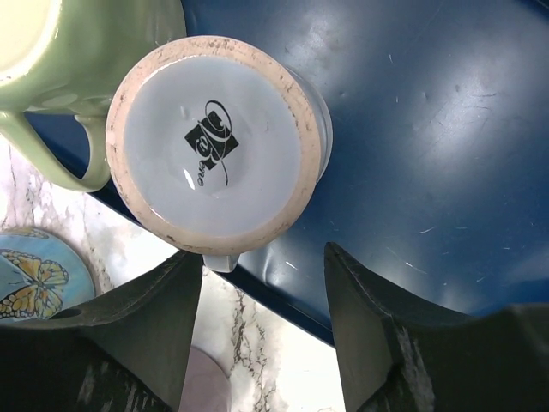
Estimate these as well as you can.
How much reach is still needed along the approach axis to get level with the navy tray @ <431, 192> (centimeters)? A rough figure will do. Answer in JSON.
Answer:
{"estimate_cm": 5}
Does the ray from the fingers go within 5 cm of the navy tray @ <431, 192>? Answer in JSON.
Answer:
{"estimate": false}
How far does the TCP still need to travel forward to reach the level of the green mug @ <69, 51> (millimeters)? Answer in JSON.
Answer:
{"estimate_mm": 29}
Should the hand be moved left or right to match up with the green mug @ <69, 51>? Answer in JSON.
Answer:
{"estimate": "left"}
